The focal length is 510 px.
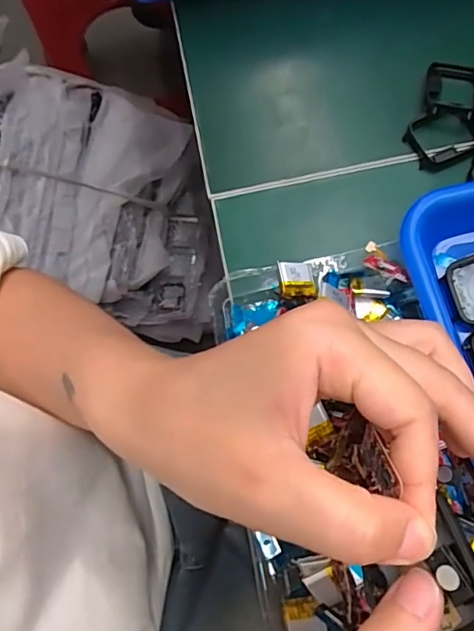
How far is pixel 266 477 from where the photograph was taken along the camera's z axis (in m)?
0.141

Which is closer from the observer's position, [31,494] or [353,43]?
[31,494]

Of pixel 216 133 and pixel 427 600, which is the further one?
pixel 216 133

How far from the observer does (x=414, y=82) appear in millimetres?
320

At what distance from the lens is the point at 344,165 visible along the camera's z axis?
0.309 metres

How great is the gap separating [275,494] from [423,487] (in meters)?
0.044

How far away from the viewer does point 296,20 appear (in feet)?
1.200

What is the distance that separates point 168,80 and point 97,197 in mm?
717

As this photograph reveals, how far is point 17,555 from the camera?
9.36 inches

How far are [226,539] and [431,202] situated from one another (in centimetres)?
29.9

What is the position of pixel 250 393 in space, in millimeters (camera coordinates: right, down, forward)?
(6, 23, 155)

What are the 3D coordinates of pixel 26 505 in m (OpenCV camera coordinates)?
(-0.085, 0.081, 0.243)

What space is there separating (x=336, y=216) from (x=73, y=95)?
605 millimetres

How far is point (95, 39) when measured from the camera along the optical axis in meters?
1.289

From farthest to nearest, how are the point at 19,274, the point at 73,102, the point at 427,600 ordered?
the point at 73,102 > the point at 19,274 > the point at 427,600

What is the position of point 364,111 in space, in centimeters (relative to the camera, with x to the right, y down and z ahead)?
(8.6, -13.4, 32.1)

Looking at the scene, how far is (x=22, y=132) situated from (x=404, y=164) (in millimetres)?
585

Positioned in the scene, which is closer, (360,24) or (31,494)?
(31,494)

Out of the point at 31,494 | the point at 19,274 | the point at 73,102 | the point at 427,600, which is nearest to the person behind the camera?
the point at 427,600

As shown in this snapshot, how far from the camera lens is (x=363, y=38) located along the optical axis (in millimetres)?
354

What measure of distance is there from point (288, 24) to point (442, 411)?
1.059 feet

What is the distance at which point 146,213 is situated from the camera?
2.791 feet

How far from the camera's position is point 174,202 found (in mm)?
885
